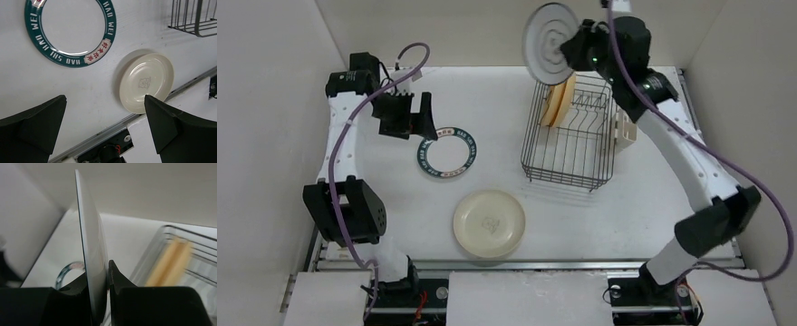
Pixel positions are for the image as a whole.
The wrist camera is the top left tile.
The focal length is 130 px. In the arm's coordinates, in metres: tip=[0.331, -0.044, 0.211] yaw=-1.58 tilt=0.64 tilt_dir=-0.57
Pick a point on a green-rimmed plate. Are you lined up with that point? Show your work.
Green-rimmed plate: at (69, 32)
Spot straight below the gripper: (78, 65)
Gap right in the image ≈ -0.011 m
Gap up in the image ≈ 0.072 m
Image right, in the arm's axes = (cos(yaw), sin(yaw)) = (cos(-1.58), sin(-1.58)) = (-0.009, -1.000)
Image up, in the arm's axes = (-sin(yaw), cos(yaw)) = (1.000, -0.009)
Move = gap right · image right + gap up · image up = -0.011 · (-0.009, -1.000) + 0.072 · (1.000, -0.009) = (0.072, 0.010) m
Goal = tip + move = (0.331, -0.044) + (0.072, 0.010) = (0.403, -0.034) m
Length of the move = √(0.072² + 0.010²) = 0.073 m
Lined up (within 0.02 m)? 0.073 ≥ 0.02, so no
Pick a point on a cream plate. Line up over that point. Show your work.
Cream plate: at (146, 82)
Spot straight below the gripper: (78, 65)
Gap right in the image ≈ 0.214 m
Gap up in the image ≈ -0.082 m
Image right, in the arm's axes = (cos(yaw), sin(yaw)) = (cos(-1.58), sin(-1.58)) = (-0.009, -1.000)
Image up, in the arm's axes = (-sin(yaw), cos(yaw)) = (1.000, -0.009)
Move = gap right · image right + gap up · image up = 0.214 · (-0.009, -1.000) + (-0.082) · (1.000, -0.009) = (-0.084, -0.213) m
Goal = tip + move = (0.331, -0.044) + (-0.084, -0.213) = (0.247, -0.257) m
Length of the move = √((-0.084)² + (-0.213)²) = 0.229 m
Lined up to begin with (within 0.02 m)? 0.229 ≥ 0.02, so no
